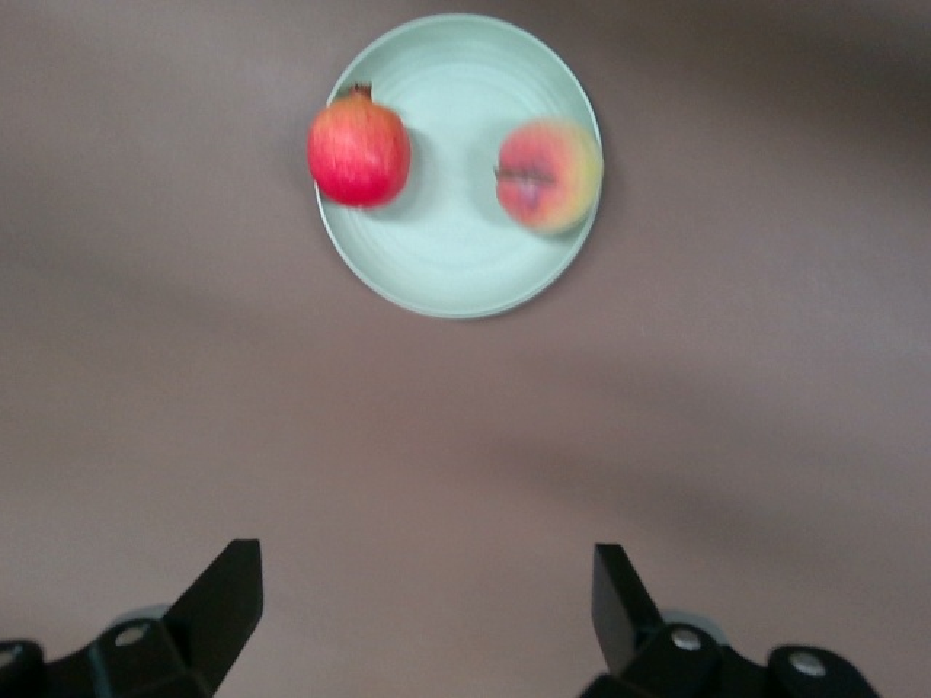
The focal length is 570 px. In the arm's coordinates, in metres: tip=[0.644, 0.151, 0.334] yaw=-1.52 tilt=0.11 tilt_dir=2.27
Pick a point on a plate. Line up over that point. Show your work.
Plate: pixel (458, 255)
Going straight down, the gripper lands at: (487, 348)
Offset right in the image: about -0.023 m
Offset up in the image: about 0.080 m
Image right, in the arm's axes = (cos(yaw), sin(yaw)) = (cos(-1.52), sin(-1.52)) = (0.051, -0.999)
Image up, in the arm's axes = (-sin(yaw), cos(yaw)) = (0.999, 0.051)
Move = offset right * image right + offset up * image up = -0.023 * (0.051, -0.999) + 0.080 * (0.999, 0.051) = (0.079, 0.027) m
Target = tip + move = (0.644, 0.151) + (0.079, 0.027) = (0.723, 0.178) m
Length of the move = sqrt(0.079^2 + 0.027^2) = 0.083 m
Already lined up (within 0.02 m)? 0.083 >= 0.02, so no
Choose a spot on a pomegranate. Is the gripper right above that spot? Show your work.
Pomegranate: pixel (358, 151)
Going straight down, the gripper lands at: (487, 348)
Offset right in the image: about -0.083 m
Offset up in the image: about 0.153 m
Image right, in the arm's axes = (cos(yaw), sin(yaw)) = (cos(-1.52), sin(-1.52)) = (0.051, -0.999)
Image up, in the arm's axes = (-sin(yaw), cos(yaw)) = (0.999, 0.051)
Move = offset right * image right + offset up * image up = -0.083 * (0.051, -0.999) + 0.153 * (0.999, 0.051) = (0.149, 0.091) m
Target = tip + move = (0.644, 0.151) + (0.149, 0.091) = (0.793, 0.242) m
Length of the move = sqrt(0.149^2 + 0.091^2) = 0.175 m
Lined up (within 0.02 m)? 0.175 >= 0.02, so no
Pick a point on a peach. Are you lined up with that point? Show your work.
Peach: pixel (549, 175)
Going straight down, the gripper lands at: (487, 348)
Offset right in the image: about 0.048 m
Offset up in the image: about 0.137 m
Image right, in the arm's axes = (cos(yaw), sin(yaw)) = (cos(-1.52), sin(-1.52)) = (0.051, -0.999)
Image up, in the arm's axes = (-sin(yaw), cos(yaw)) = (0.999, 0.051)
Move = offset right * image right + offset up * image up = 0.048 * (0.051, -0.999) + 0.137 * (0.999, 0.051) = (0.139, -0.041) m
Target = tip + move = (0.644, 0.151) + (0.139, -0.041) = (0.783, 0.110) m
Length of the move = sqrt(0.139^2 + (-0.041)^2) = 0.145 m
Lined up (within 0.02 m)? 0.145 >= 0.02, so no
